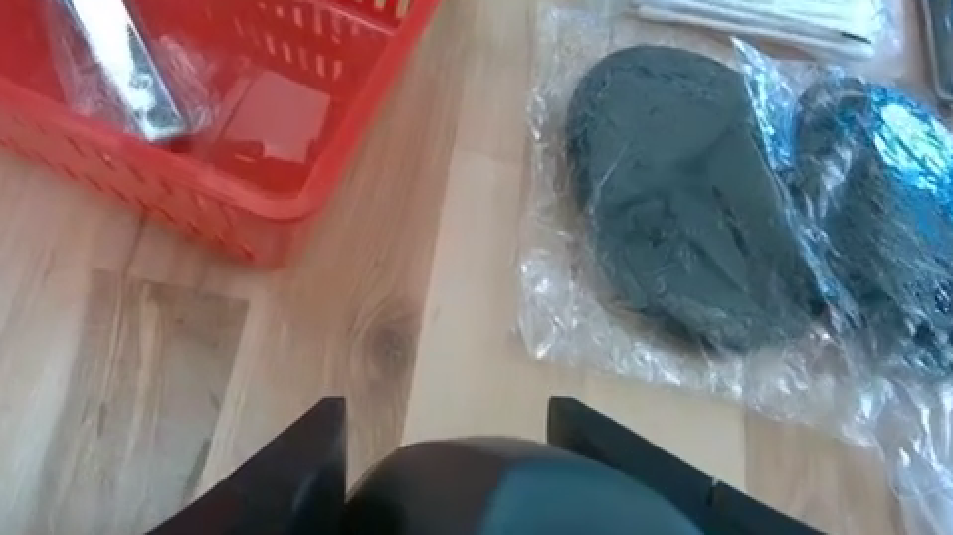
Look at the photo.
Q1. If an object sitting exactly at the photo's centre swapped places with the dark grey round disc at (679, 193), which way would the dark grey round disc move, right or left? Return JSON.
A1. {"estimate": "left"}

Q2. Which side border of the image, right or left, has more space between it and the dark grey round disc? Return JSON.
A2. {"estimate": "left"}

